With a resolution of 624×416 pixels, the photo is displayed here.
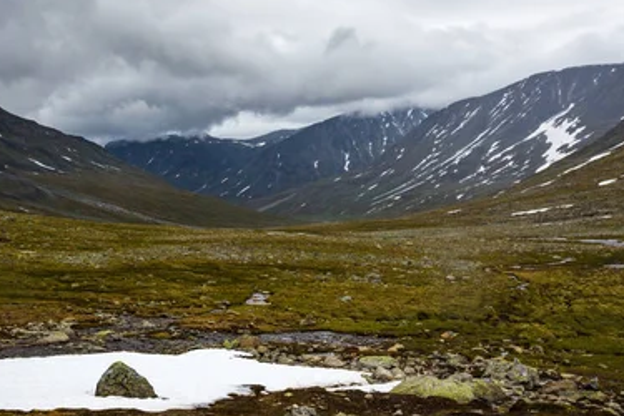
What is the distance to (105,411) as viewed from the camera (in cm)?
2266

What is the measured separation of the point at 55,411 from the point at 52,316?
22131 millimetres

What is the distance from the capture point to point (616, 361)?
34.0 m

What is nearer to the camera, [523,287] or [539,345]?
[539,345]

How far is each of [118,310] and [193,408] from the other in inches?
1000

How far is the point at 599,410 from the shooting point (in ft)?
83.1

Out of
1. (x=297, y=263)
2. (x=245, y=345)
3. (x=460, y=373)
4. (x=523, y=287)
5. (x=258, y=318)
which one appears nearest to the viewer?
(x=460, y=373)

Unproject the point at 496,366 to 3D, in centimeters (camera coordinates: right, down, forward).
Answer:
(999, 870, 3130)

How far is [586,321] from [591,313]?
2.77 meters

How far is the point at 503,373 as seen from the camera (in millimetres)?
30450

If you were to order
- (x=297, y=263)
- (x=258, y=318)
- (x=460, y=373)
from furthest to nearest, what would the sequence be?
(x=297, y=263)
(x=258, y=318)
(x=460, y=373)

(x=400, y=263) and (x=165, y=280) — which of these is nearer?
(x=165, y=280)

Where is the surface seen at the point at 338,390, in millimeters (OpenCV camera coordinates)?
(1268, 8896, 27407)

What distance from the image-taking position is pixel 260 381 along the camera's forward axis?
28677mm

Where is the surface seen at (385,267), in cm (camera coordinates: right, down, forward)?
(962, 801, 7646)

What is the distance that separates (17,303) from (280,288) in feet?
82.8

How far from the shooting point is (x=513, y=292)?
58076mm

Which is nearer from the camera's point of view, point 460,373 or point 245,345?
point 460,373

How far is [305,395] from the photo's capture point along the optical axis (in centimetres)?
2653

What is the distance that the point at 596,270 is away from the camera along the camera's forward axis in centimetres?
7104

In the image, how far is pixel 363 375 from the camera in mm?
30307

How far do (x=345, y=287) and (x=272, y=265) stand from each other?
52.6 ft

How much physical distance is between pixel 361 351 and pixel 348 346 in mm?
1885
